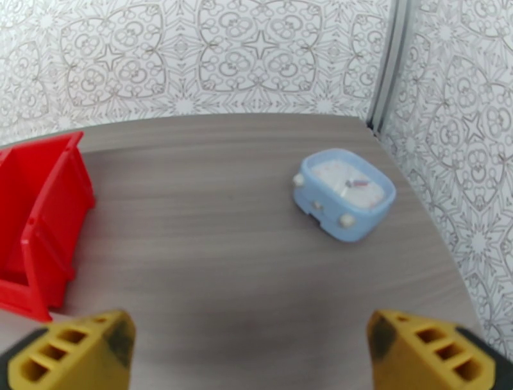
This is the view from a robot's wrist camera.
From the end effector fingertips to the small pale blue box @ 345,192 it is 17.0 cm.
